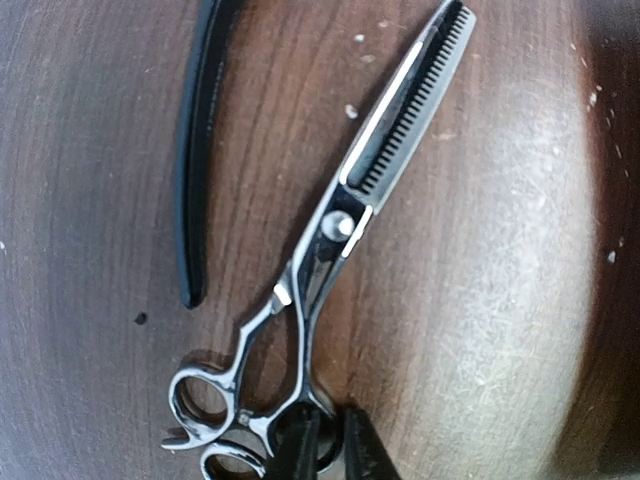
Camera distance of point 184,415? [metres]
0.099 metres
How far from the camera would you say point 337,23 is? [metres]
0.077 metres
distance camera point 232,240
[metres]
0.088 metres
